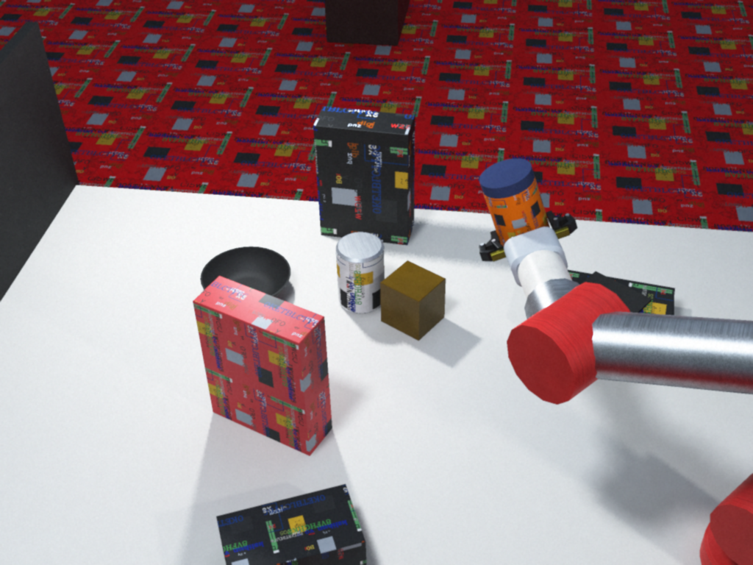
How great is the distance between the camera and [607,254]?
1657 millimetres

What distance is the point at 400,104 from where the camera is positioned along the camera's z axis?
3.50 meters

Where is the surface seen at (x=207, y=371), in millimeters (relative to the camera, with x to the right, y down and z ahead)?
(-229, 121, 1347)

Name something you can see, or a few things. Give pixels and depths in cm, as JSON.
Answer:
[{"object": "bowl", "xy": [249, 269], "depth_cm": 163.0}, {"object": "bottle", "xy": [513, 198], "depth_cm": 118.9}]

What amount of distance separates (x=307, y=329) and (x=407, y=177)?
45.8 centimetres

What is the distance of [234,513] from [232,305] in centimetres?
25.6

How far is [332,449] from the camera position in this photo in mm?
1348

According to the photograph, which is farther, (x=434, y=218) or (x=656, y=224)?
(x=656, y=224)

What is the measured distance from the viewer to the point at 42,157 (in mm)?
1698

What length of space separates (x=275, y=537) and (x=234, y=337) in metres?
0.26

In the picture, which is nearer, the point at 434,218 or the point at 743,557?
the point at 743,557

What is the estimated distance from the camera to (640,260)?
5.392 feet

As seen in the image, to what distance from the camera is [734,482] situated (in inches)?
50.88

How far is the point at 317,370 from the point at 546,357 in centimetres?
37.3

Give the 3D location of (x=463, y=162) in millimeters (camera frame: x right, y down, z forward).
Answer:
(282, -389, 3214)

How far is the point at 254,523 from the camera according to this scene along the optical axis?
1.18 meters

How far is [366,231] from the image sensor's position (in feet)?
5.53

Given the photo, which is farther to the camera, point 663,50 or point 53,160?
point 663,50
